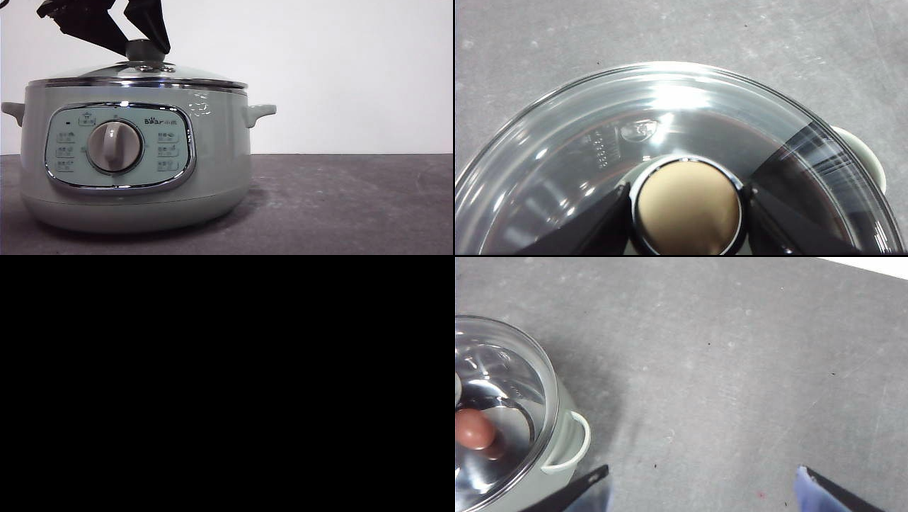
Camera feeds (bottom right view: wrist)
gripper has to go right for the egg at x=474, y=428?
No
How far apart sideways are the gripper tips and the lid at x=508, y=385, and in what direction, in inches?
left by 10.4
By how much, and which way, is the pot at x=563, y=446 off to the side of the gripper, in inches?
left by 6.2
